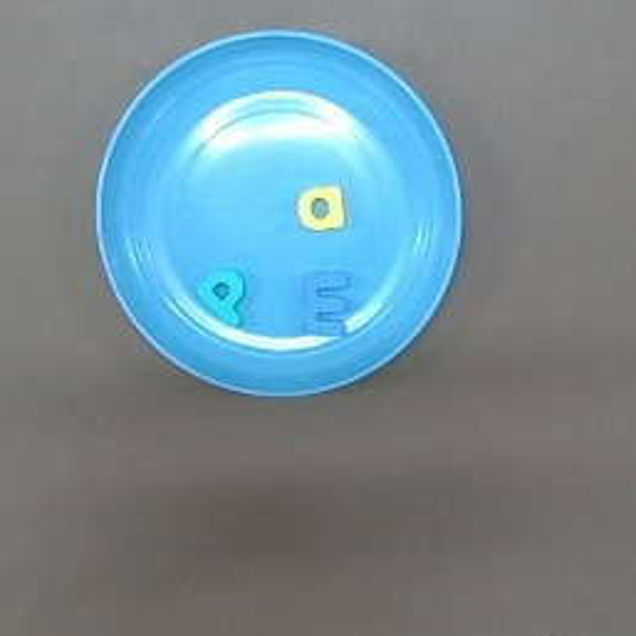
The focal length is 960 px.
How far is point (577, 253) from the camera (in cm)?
54.9
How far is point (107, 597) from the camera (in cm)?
57.5
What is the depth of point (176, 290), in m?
0.541
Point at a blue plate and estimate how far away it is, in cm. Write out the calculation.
Pixel: (278, 211)
Edges: (97, 214), (461, 214)
Size in the image = 461 − 97 = 364 px
Real size ≈ 19.8 cm
Distance = focal length × real size ÷ size in the image = 960 × 19.8 ÷ 364 = 52.2 cm
